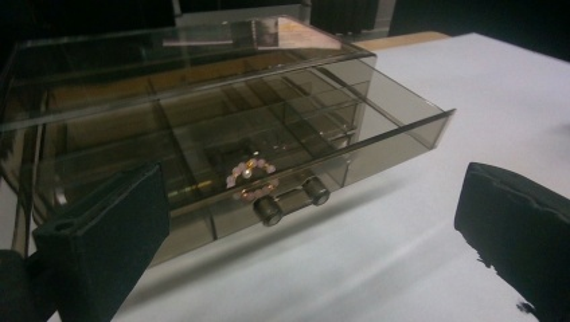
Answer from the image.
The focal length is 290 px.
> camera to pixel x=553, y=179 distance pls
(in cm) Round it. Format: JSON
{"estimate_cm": 27}
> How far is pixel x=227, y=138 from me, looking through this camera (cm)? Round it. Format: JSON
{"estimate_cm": 20}
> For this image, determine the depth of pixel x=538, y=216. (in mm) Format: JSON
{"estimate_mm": 63}
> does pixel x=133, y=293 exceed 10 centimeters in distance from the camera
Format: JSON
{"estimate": true}
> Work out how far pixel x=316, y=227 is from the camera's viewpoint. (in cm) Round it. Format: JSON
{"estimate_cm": 22}
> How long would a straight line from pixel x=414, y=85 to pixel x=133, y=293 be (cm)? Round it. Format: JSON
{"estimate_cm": 41}
